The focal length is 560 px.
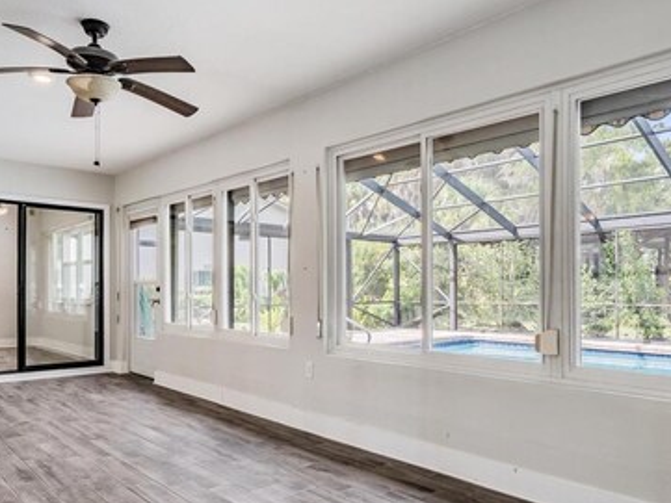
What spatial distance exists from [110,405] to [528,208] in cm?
408

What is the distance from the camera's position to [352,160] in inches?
167

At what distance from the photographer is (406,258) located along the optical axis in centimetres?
383

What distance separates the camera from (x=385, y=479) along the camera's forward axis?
10.5ft

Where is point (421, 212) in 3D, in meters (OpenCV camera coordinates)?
(0.55, -0.24, 3.74)

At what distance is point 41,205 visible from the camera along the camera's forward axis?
6719 millimetres

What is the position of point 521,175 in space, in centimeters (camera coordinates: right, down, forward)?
(104, -41, 324)

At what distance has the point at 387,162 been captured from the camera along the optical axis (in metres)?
4.02

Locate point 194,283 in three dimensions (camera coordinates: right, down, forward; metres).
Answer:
(-1.52, 0.35, 5.94)

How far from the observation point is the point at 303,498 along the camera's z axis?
290cm

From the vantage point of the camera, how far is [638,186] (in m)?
2.82

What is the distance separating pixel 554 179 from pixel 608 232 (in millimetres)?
393

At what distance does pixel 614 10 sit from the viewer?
9.27 ft

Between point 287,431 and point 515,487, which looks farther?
point 287,431

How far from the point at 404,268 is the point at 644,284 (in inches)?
58.9

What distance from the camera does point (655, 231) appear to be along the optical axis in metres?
2.74

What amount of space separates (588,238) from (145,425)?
348 centimetres

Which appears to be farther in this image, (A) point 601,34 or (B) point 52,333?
(B) point 52,333

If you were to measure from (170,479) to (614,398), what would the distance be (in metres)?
2.44

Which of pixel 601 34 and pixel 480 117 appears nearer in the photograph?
pixel 601 34

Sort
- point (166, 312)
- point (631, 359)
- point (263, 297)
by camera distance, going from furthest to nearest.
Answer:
1. point (166, 312)
2. point (263, 297)
3. point (631, 359)

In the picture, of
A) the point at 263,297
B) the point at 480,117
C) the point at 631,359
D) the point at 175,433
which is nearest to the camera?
the point at 631,359

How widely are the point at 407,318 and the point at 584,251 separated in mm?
1224
